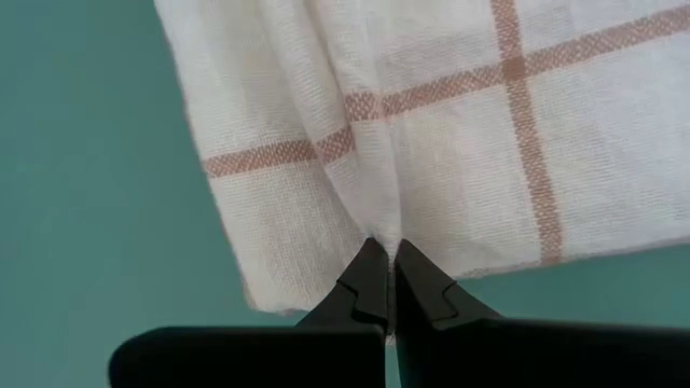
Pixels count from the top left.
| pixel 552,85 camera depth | 10.7 cm |
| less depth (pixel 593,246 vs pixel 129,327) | pixel 593,246 |
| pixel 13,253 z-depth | 17.3 cm |
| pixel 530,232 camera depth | 11.2 cm |
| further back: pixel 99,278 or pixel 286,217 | pixel 99,278 |
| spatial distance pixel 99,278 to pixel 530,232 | 18.6 cm |
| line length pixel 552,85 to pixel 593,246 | 5.3 cm |
